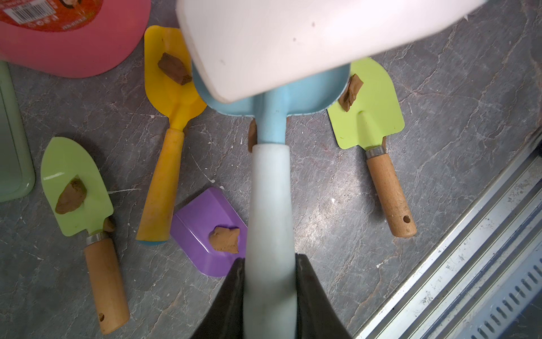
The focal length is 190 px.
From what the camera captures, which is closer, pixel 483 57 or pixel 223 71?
pixel 223 71

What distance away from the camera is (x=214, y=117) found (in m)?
0.211

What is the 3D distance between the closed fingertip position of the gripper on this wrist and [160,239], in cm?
11.7

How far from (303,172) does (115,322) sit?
22.9 centimetres

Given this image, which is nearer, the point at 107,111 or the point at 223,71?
the point at 223,71

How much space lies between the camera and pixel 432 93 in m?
0.221

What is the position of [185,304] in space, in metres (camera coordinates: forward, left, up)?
(0.215, 0.096, -0.151)

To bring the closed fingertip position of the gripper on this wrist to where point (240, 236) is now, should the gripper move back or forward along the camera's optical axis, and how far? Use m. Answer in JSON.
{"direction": "forward", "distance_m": 0.114}

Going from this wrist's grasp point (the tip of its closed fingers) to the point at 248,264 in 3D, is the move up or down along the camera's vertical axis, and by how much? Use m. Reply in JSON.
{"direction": "up", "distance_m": 0.017}

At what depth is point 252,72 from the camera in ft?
0.206

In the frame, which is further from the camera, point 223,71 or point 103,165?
point 103,165

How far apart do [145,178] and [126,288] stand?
11.8 cm

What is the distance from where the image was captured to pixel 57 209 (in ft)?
0.645

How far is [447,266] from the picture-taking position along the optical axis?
0.226 m

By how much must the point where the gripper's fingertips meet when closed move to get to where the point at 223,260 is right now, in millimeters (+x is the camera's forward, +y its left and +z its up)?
(113, 52, -51)

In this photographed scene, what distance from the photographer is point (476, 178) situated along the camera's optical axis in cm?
22.5

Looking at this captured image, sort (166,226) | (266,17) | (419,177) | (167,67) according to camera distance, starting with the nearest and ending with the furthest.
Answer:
(266,17)
(166,226)
(167,67)
(419,177)

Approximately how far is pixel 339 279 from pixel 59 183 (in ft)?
1.066

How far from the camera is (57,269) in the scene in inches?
8.26

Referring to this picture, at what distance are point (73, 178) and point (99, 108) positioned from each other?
0.076 metres

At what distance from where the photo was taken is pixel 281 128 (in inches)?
3.05

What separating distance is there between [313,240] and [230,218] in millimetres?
98

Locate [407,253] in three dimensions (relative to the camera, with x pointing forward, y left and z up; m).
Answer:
(0.224, -0.162, -0.101)

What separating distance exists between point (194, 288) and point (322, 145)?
0.210 metres

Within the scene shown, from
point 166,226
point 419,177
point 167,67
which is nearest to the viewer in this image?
point 166,226

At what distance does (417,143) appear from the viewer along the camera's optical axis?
0.221 meters

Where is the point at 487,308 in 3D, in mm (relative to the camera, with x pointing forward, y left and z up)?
(228, -262, -166)
